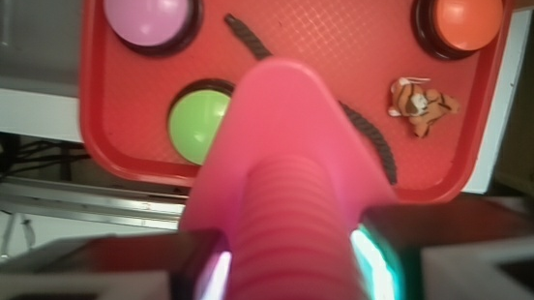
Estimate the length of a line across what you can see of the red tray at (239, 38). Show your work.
Physical size ≈ 41.4 cm
Edges: (83, 27), (500, 58)
Size in the image = √((500 − 83)² + (58 − 27)²) = 418 px
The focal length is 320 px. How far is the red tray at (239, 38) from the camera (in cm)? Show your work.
Depth = focal length × physical size ÷ size in the image = 320 × 41.4 ÷ 418 = 31.7 cm
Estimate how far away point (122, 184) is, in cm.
32.5
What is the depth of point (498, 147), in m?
0.36
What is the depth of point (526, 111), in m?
0.36
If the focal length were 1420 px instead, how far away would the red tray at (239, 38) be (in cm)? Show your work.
Depth = focal length × physical size ÷ size in the image = 1420 × 41.4 ÷ 418 = 140.6 cm
